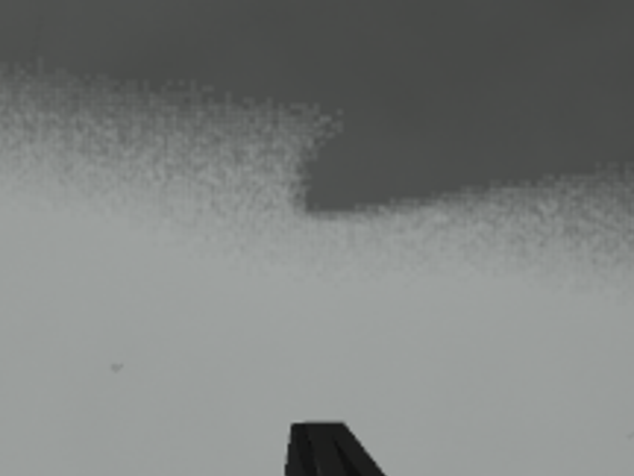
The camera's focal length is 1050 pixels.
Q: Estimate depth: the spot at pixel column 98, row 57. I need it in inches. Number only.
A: 4.4
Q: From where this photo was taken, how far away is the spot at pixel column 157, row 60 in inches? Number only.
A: 4.4
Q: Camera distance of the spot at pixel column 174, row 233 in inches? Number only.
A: 4.8
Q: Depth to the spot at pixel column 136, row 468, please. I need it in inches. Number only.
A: 5.5
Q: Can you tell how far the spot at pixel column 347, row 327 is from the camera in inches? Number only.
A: 5.0
